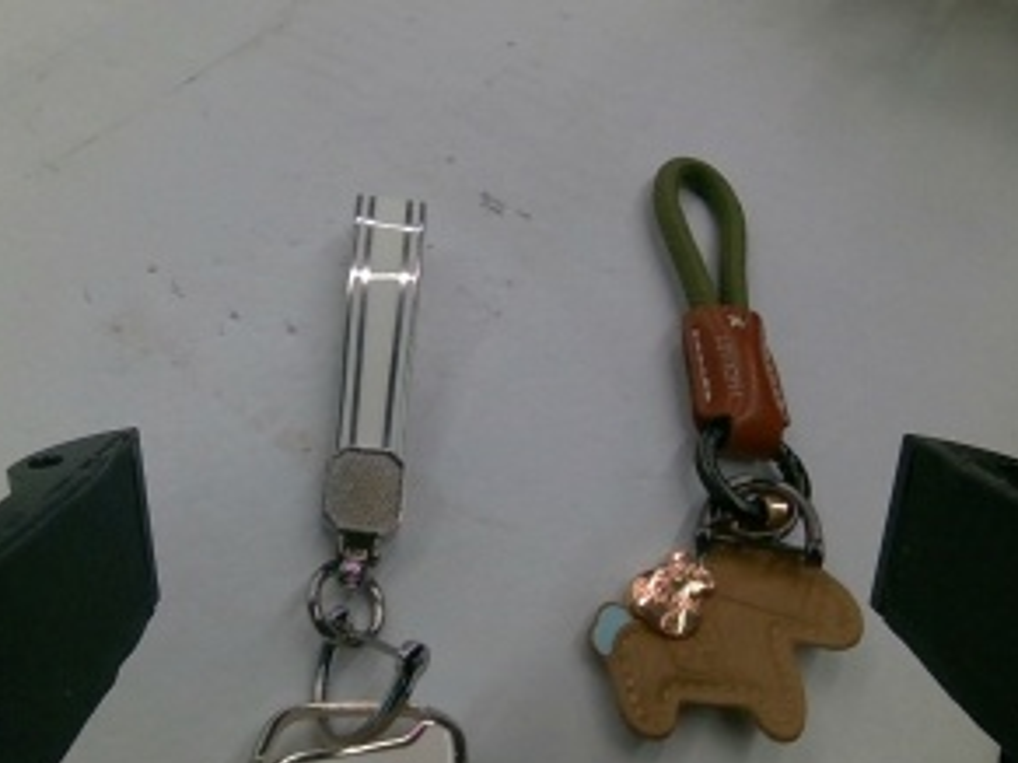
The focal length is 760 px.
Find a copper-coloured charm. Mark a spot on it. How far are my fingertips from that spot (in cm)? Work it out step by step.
Where the fingertips would meet: pixel (502, 470), depth ≈ 11.4 cm
Copper-coloured charm: pixel (669, 586), depth ≈ 15.6 cm
Ahead = object depth - fingertip depth = 15.6 - 11.4 = 4.2 cm
Right of the fingertips ≈ 3.8 cm
Down from the fingertips ≈ 2.7 cm
Total distance = √(ahead² + right² + down²) = √(4.2² + 3.8² + 2.7²) = 6.3 cm
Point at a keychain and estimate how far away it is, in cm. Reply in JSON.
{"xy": [358, 761], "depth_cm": 12.3}
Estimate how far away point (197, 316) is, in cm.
18.4
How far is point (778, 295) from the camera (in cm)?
21.6
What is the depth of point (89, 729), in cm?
13.3
